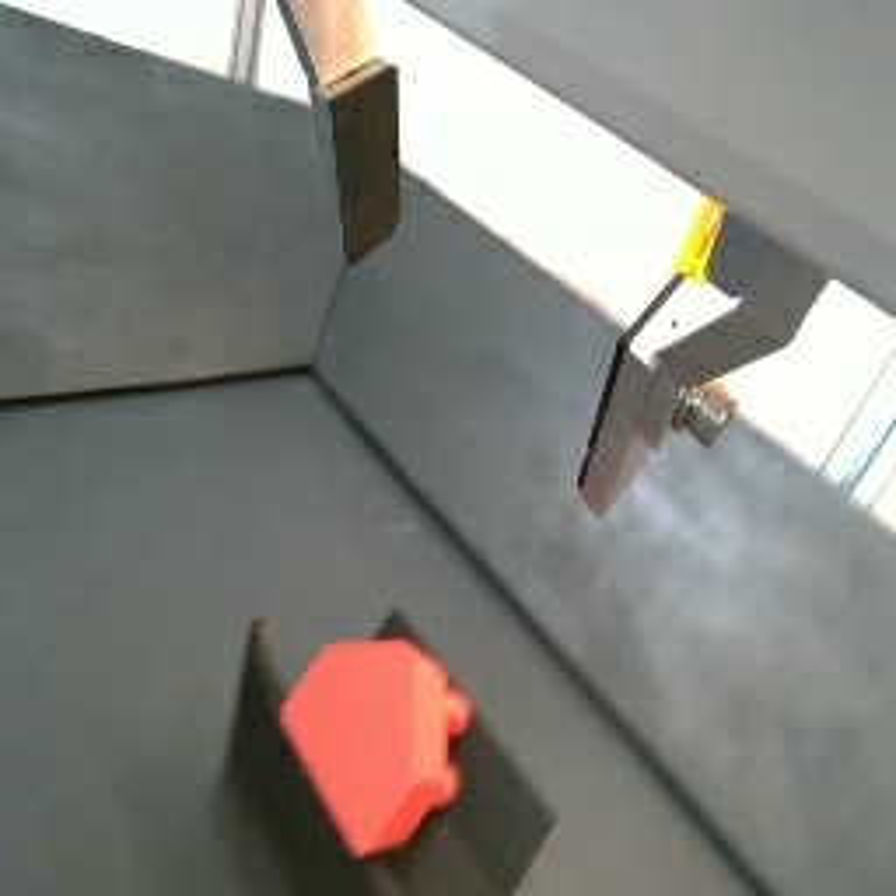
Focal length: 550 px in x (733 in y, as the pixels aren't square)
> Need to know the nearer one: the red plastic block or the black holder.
red plastic block
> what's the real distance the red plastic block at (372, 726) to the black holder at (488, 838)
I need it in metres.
0.108
